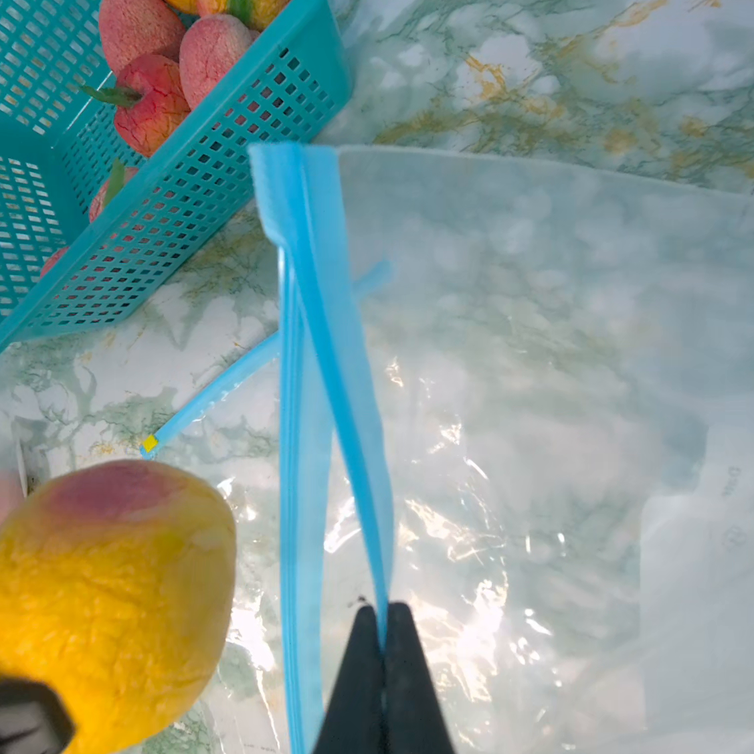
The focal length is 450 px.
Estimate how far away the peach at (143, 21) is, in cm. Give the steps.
True size ≈ 5.6 cm
Edge pixels: (100, 34), (174, 13)
Size in the image = √((174 - 100)² + (34 - 13)²) = 77 px
Depth = focal length · true size / size in the image = 450 · 5.6 / 77 = 32.7 cm
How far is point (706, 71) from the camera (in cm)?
23.7
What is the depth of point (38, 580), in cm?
9.6
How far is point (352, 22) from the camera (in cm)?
31.9
